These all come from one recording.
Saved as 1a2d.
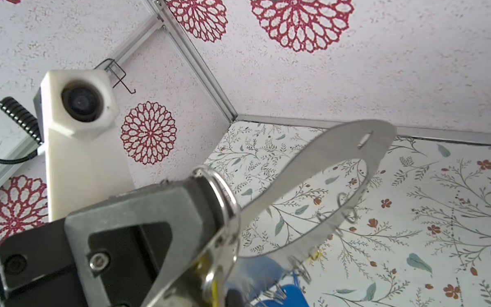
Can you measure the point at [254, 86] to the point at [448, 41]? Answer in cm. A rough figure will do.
About 44 cm.
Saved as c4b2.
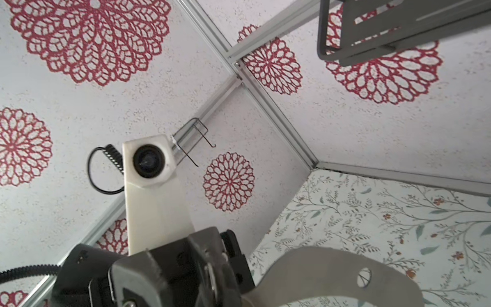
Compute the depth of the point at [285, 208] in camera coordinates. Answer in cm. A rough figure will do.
That's 85 cm.
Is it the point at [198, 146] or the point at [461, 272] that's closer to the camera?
Should be the point at [461, 272].
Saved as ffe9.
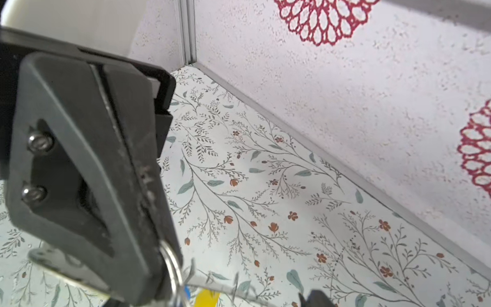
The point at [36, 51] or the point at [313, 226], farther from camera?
The point at [313, 226] is more distant.
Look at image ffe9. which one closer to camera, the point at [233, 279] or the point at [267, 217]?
The point at [233, 279] sits closer.
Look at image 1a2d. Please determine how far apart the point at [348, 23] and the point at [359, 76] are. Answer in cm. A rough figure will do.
~11 cm
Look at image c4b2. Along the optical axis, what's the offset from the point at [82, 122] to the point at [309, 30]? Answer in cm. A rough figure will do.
My estimate is -9 cm.
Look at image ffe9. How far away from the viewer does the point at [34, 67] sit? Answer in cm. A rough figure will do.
Somewhere near 8 cm.
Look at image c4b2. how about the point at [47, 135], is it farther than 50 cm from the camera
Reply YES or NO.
YES
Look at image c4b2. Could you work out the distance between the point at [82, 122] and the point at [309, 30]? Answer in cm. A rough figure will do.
~57 cm
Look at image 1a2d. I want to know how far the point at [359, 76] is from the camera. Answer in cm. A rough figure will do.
I'd estimate 57 cm.
